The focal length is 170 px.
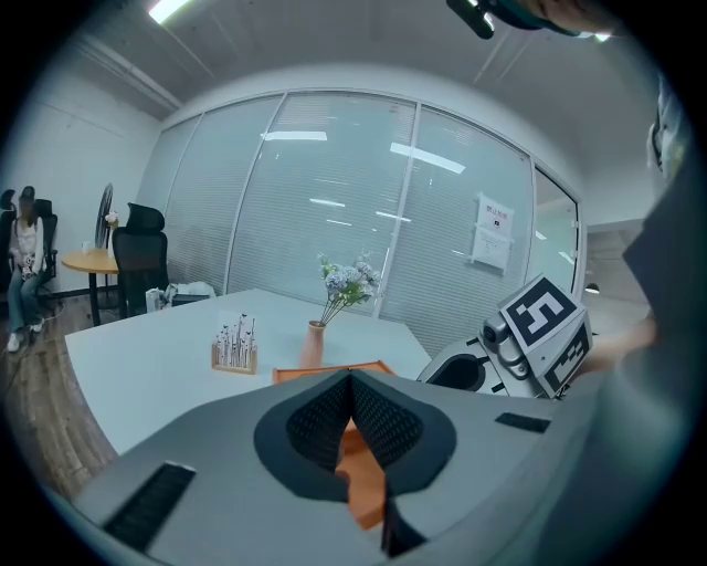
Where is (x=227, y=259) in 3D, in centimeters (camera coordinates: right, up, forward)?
(-95.1, 17.8, 107.9)

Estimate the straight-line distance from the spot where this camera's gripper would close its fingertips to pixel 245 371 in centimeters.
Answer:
36.6

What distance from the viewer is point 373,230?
1013mm

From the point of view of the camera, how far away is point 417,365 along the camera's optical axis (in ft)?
1.778

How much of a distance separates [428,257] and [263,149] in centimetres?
146.3

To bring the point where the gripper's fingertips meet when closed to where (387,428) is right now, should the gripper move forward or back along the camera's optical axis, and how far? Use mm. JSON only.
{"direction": "back", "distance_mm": 51}

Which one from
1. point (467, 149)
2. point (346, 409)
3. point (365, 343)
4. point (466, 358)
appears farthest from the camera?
point (467, 149)

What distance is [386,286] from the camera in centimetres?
104.0

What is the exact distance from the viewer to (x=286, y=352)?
461 millimetres

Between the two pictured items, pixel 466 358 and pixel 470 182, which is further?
pixel 470 182

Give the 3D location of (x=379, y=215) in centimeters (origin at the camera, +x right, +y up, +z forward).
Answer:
(16.7, 42.8, 100.2)

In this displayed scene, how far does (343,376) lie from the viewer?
92 mm

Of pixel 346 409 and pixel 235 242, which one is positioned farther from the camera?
pixel 235 242

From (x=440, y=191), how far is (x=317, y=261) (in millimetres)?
945

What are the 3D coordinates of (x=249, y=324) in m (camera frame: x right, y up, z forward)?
(-0.237, -0.095, 0.339)

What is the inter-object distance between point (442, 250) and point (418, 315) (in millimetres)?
457

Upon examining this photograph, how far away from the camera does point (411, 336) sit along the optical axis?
0.826 meters

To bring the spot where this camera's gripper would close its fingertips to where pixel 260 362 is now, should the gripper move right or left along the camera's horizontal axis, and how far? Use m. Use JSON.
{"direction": "left", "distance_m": 0.250}

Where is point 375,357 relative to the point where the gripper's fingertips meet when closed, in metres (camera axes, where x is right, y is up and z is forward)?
(0.068, -0.207, 0.437)

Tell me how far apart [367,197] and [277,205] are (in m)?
0.610

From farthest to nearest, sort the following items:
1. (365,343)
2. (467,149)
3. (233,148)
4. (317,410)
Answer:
(233,148) > (467,149) > (365,343) > (317,410)

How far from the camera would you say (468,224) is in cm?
97.3

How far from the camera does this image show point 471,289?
1.010 meters

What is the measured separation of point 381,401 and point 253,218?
132.6 centimetres

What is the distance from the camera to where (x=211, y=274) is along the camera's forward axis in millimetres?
1115

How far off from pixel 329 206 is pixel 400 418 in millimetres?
1120

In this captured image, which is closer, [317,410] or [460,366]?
[317,410]
